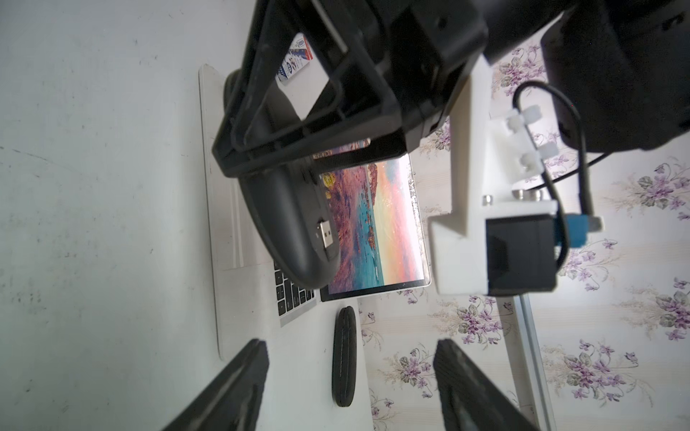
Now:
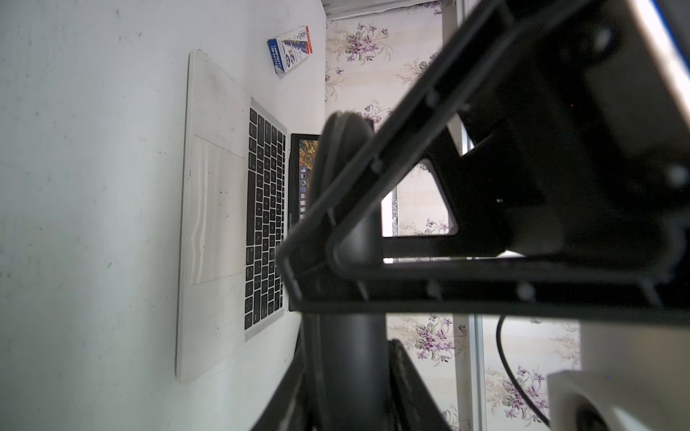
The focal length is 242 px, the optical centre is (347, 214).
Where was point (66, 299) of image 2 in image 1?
[120, 277]
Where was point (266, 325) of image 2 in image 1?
[300, 313]
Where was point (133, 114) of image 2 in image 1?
[157, 123]
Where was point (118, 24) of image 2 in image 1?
[137, 51]
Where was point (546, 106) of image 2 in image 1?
moved
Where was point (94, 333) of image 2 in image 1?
[145, 308]
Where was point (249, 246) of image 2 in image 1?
hidden
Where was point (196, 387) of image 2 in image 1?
hidden
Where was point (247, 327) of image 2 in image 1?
[281, 313]
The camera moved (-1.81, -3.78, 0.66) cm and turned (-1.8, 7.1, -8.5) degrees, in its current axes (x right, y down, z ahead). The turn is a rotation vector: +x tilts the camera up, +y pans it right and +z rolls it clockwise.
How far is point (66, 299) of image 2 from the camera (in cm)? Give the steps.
In image 1: (120, 277)
Lens distortion: small
Corrected for the turn = (120, 277) rotated by (1.8, -7.1, 8.5) degrees = (50, 236)
Shift in y = 236 − 299 = -63 px
Pixels from centre = 236 − 214 = 22 px
Depth = (focal length × move down − pixels from centre × move ahead) / shift = (242 × (-3.78) − 22 × 0.66) / (-63) = (-914.76 − 14.52) / (-63) = -929.28 / (-63) = 14.8 cm
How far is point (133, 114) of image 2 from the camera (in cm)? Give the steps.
In image 1: (157, 123)
Lens distortion: small
Corrected for the turn = (157, 123) rotated by (1.8, -7.1, 8.5) degrees = (119, 70)
Shift in y = 70 − 114 = -44 px
Pixels from centre = 70 − 214 = -144 px
Depth = (focal length × move down − pixels from centre × move ahead) / shift = (242 × (-3.78) − (-144) × 0.66) / (-44) = (-914.76 − (-95.04)) / (-44) = -819.72 / (-44) = 18.6 cm
